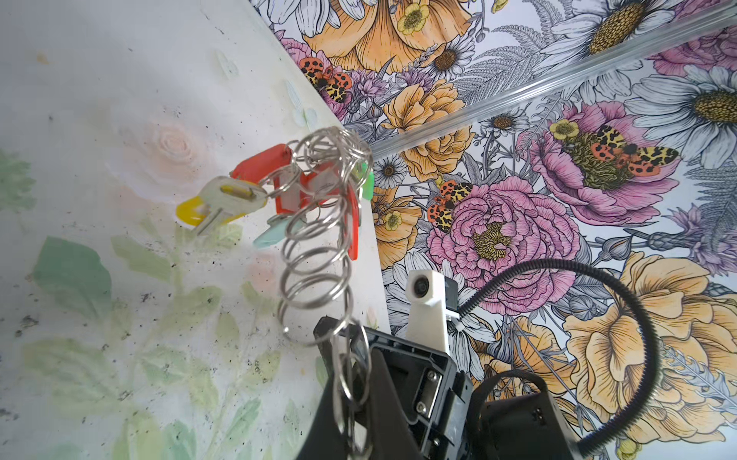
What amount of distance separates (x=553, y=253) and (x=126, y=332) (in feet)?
2.588

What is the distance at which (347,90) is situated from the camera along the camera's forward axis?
682 millimetres

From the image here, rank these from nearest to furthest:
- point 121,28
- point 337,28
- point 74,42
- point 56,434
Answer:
point 56,434, point 74,42, point 121,28, point 337,28

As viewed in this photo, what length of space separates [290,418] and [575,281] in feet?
2.201

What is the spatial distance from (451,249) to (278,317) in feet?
1.883

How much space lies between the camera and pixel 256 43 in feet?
1.394

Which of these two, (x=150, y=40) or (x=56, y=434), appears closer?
(x=56, y=434)

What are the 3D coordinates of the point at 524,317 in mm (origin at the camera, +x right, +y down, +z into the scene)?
(405, 219, 632)

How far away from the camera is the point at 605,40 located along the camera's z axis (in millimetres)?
647

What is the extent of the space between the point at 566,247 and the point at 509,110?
1.305 ft

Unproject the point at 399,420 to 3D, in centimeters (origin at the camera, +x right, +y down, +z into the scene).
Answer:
(1.0, 4.6, 6.4)

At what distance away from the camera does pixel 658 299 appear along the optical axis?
0.543 metres

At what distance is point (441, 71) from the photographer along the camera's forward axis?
667mm

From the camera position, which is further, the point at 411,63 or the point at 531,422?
the point at 411,63

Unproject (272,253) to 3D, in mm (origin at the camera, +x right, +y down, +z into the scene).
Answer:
(-111, 38, 330)

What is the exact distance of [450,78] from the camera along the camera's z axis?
690mm

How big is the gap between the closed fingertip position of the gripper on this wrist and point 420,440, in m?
0.114

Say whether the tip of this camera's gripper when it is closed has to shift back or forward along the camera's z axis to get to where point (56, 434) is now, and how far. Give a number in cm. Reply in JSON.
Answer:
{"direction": "forward", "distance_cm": 4.5}

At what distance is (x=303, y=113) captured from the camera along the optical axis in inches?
20.34

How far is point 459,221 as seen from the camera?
0.754 meters

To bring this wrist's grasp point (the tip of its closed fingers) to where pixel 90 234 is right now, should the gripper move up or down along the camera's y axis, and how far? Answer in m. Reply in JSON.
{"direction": "up", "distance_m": 0.043}

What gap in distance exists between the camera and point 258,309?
28.7cm

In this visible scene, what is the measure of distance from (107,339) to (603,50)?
1054mm

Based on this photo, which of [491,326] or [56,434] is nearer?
[56,434]

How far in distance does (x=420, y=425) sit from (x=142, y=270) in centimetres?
22.3

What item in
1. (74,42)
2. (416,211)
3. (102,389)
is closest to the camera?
(102,389)

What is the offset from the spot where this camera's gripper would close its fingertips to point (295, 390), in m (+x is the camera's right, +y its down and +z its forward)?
(-0.074, 0.138, 0.213)
